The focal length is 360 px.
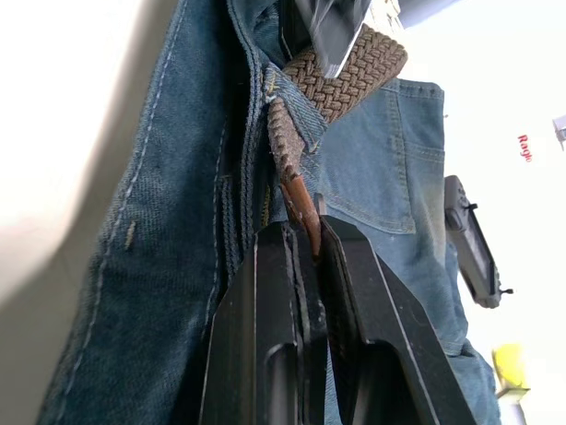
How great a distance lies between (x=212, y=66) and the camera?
0.414ft

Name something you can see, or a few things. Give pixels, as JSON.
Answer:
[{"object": "braided belt", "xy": [340, 77]}]

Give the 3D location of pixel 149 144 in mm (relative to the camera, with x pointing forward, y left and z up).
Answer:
(99, 37, 19)

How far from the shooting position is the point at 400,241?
28.9 cm

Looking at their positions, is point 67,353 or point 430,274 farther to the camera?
point 430,274

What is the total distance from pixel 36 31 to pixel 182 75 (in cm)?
4.0

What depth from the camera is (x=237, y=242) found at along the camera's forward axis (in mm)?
102

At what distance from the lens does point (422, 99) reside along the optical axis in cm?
36.0

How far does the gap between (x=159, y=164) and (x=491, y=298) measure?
0.582 meters

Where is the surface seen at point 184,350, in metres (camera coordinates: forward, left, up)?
(0.083, 0.023, -0.032)

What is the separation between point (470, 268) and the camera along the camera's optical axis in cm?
53.0

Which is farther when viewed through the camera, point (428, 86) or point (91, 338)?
point (428, 86)

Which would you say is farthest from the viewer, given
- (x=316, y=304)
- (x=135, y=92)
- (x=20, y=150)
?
(x=135, y=92)

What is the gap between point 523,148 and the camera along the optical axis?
0.591m

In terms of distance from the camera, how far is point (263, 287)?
6.3 cm

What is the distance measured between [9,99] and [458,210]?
20.07 inches

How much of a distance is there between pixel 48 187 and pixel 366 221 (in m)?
0.199

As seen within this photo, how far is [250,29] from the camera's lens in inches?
5.03
